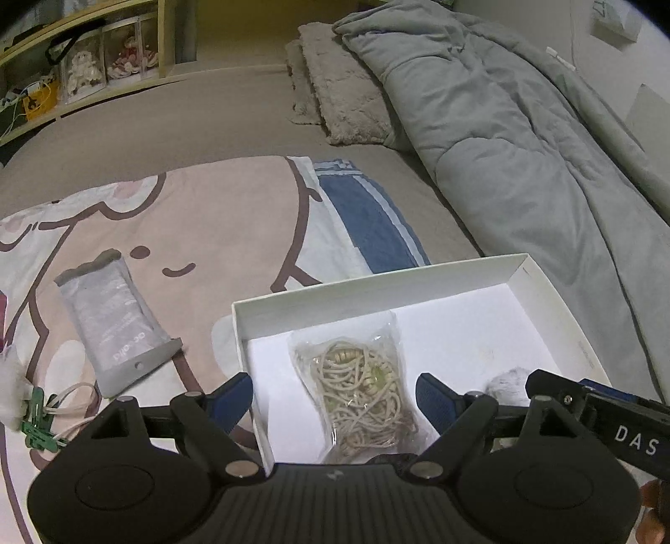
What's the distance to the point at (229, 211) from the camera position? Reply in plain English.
In camera coordinates, the point at (229, 211) has a depth of 31.0 cm.
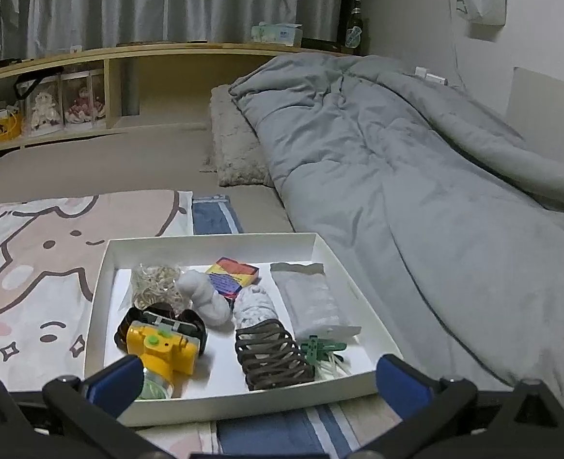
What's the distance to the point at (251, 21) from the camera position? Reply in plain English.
In camera coordinates, the point at (251, 21) has a depth of 131.1 cm.
